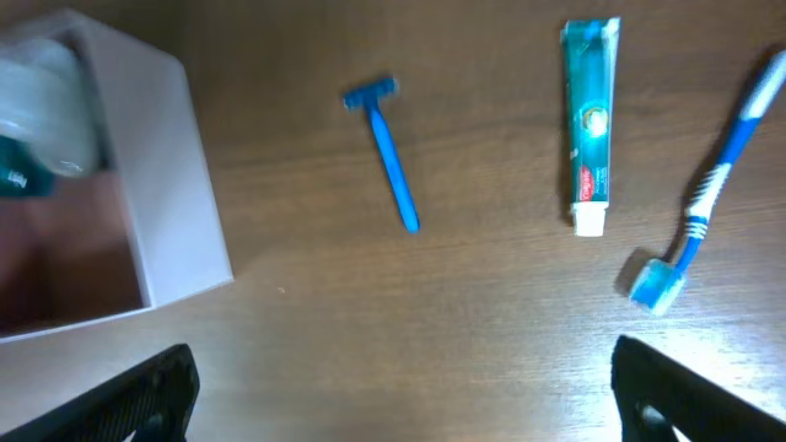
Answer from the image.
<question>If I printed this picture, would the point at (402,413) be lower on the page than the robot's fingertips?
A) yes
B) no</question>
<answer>A) yes</answer>
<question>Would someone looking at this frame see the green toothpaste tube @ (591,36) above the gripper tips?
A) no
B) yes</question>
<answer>B) yes</answer>
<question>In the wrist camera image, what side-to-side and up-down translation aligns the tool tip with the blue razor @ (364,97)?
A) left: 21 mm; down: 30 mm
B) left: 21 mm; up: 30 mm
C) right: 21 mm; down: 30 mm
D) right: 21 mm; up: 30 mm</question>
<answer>B) left: 21 mm; up: 30 mm</answer>
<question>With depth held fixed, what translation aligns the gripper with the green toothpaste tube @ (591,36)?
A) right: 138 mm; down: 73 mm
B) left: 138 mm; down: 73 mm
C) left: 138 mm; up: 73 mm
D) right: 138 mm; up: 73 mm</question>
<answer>D) right: 138 mm; up: 73 mm</answer>
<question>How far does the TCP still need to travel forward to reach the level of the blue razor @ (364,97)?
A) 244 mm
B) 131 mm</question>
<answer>A) 244 mm</answer>
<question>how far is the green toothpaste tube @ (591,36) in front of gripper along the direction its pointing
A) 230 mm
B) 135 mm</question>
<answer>A) 230 mm</answer>
